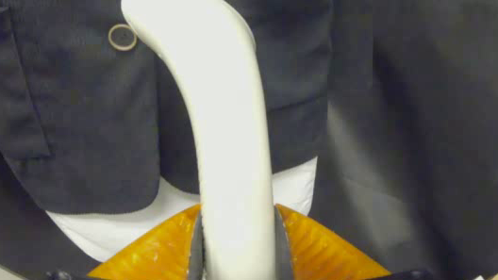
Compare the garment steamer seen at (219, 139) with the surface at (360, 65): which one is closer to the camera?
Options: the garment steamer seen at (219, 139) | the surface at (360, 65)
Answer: the garment steamer seen at (219, 139)
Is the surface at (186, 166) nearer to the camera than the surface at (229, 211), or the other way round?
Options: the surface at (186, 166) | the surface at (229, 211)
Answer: the surface at (229, 211)
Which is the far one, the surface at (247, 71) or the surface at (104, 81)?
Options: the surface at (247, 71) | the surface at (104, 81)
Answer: the surface at (104, 81)
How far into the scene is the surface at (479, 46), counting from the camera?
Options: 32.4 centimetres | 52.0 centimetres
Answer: 32.4 centimetres
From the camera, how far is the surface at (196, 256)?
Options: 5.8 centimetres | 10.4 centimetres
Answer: 10.4 centimetres
